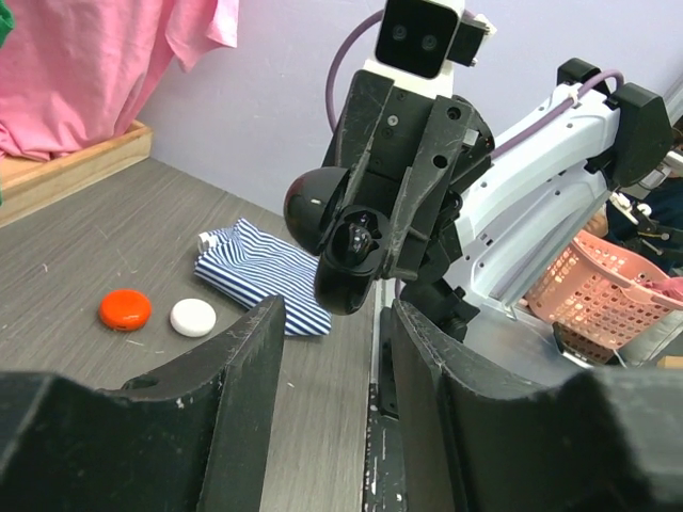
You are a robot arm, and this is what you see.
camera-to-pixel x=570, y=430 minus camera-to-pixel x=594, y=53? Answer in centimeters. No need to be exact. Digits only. -57
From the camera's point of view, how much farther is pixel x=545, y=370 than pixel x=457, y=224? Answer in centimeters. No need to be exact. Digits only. 36
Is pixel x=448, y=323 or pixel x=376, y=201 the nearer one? pixel x=376, y=201
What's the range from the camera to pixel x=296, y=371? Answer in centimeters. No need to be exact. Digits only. 49
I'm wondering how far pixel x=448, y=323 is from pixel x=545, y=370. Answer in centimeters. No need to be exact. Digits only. 36
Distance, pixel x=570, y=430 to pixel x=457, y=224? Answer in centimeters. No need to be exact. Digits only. 34
